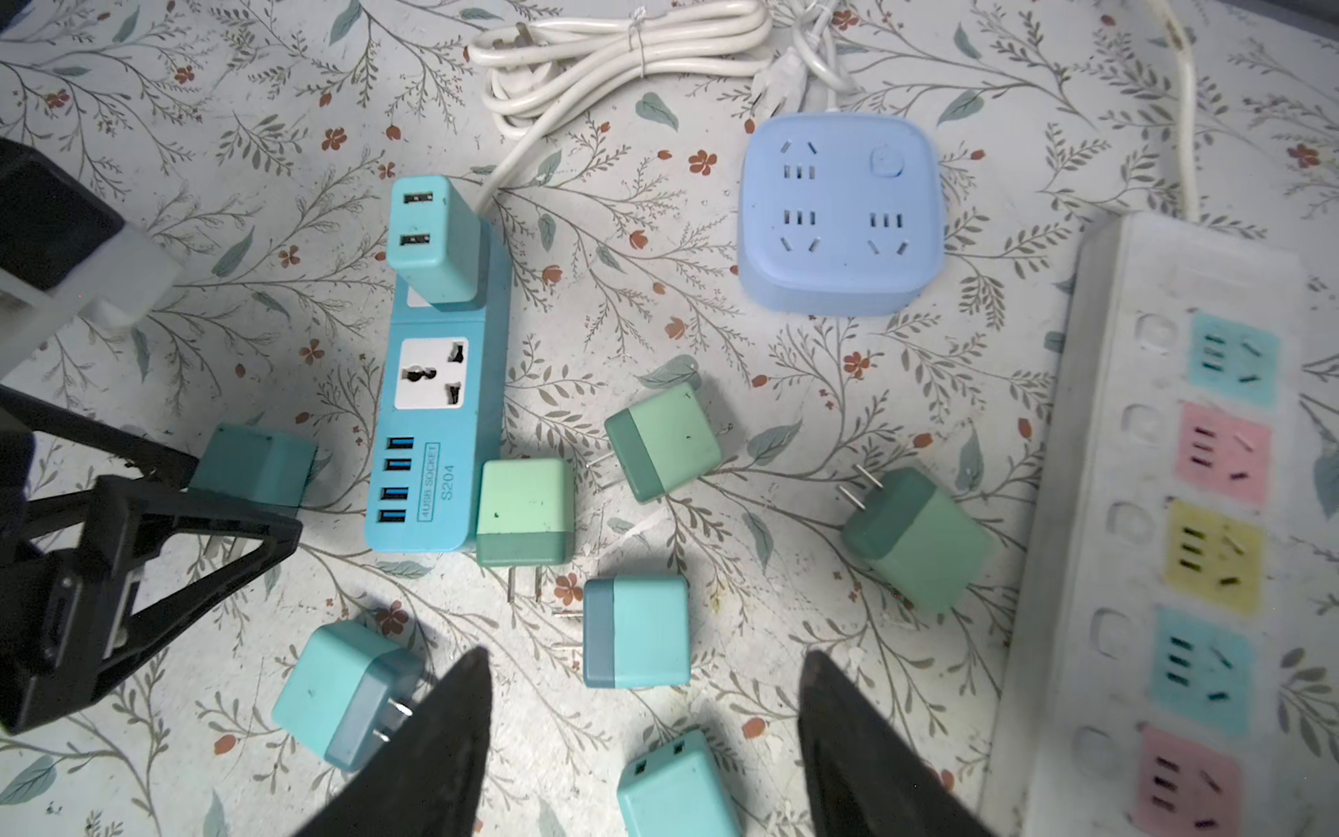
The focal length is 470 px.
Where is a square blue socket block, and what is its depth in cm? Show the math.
Location: (841, 213)
Opposite edges: (739, 212), (945, 215)
Span in pixels = √((945 - 739)² + (215 - 212)²) = 206 px
Physical span ≈ 10.1 cm
Depth = focal length × physical span / span in pixels = 470 × 10.1 / 206 = 23.0 cm
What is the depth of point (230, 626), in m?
0.236
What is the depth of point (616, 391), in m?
0.253
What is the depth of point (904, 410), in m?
0.240
